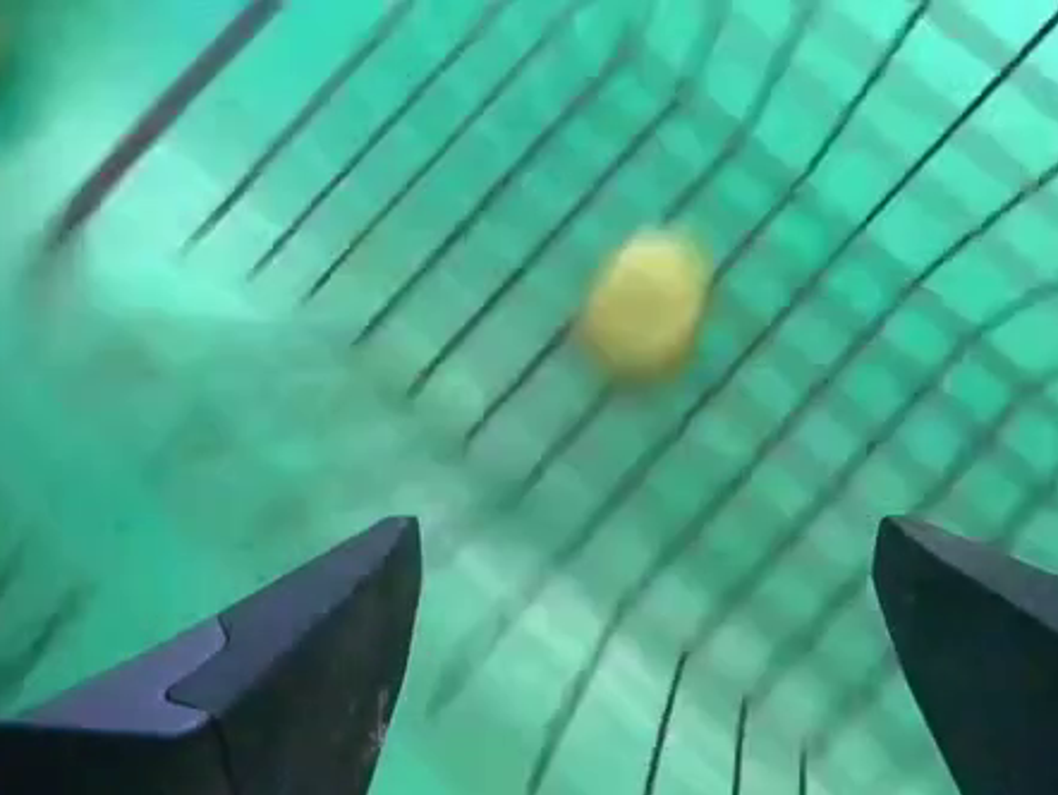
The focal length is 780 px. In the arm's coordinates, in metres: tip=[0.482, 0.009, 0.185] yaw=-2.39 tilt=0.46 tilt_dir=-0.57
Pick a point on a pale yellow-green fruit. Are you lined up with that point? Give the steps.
Pale yellow-green fruit: at (642, 310)
Going straight down, the gripper lands at: (690, 523)
Gap right in the image: about -0.015 m
Gap up in the image: about 0.074 m
Image right, in the arm's axes = (cos(yaw), sin(yaw)) = (cos(-2.39), sin(-2.39)) = (-0.731, -0.683)
Image up, in the arm's axes = (-sin(yaw), cos(yaw)) = (0.683, -0.731)
Move = gap right * image right + gap up * image up = -0.015 * (-0.731, -0.683) + 0.074 * (0.683, -0.731) = (0.062, -0.044) m
Goal = tip + move = (0.482, 0.009) + (0.062, -0.044) = (0.544, -0.035) m
Distance to move = sqrt(0.062^2 + (-0.044)^2) = 0.076 m
Lined up (within 0.02 m)? 0.076 >= 0.02, so no
